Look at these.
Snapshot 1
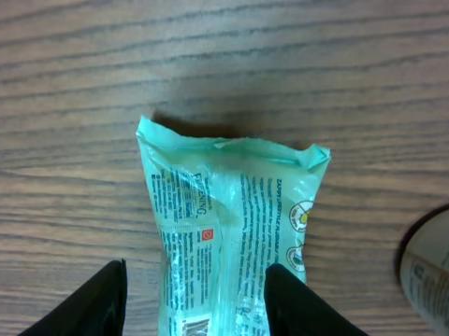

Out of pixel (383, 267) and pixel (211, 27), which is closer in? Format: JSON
{"result": "pixel (211, 27)"}
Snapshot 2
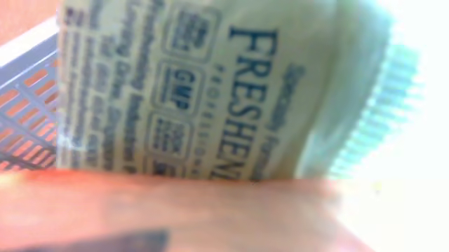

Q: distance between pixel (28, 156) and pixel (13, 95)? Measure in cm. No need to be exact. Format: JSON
{"result_cm": 12}
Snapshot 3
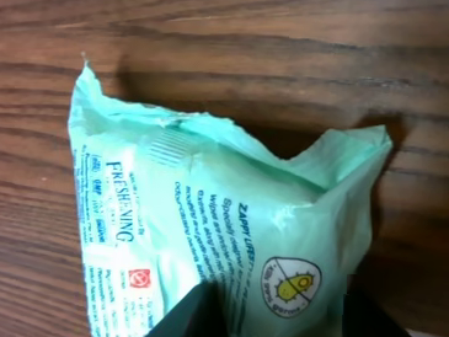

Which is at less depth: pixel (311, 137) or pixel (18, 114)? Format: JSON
{"result": "pixel (311, 137)"}
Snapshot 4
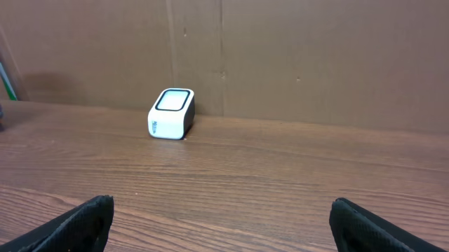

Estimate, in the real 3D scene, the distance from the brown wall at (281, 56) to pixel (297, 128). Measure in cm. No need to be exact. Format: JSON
{"result_cm": 18}
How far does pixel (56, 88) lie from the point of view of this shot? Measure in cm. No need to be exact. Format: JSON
{"result_cm": 79}
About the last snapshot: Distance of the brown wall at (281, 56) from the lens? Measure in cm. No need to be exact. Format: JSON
{"result_cm": 56}
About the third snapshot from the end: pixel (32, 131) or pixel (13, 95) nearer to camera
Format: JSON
{"result": "pixel (13, 95)"}
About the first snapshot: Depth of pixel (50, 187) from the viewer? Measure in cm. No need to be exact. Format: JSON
{"result_cm": 15}
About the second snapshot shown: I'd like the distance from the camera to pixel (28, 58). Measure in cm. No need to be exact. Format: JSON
{"result_cm": 22}
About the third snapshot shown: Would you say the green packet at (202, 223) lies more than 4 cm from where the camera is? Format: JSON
{"result": true}
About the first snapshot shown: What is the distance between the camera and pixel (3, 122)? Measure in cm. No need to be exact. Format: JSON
{"result_cm": 14}
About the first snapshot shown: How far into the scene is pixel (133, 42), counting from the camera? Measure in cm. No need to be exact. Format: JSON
{"result_cm": 13}
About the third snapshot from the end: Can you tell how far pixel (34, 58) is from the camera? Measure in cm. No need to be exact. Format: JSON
{"result_cm": 23}
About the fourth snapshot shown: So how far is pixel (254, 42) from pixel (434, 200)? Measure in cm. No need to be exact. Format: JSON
{"result_cm": 46}
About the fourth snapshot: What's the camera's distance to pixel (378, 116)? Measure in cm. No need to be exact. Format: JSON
{"result_cm": 56}
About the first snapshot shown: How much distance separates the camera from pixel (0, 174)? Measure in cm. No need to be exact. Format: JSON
{"result_cm": 14}
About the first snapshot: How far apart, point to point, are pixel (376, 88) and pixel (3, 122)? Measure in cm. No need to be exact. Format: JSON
{"result_cm": 18}
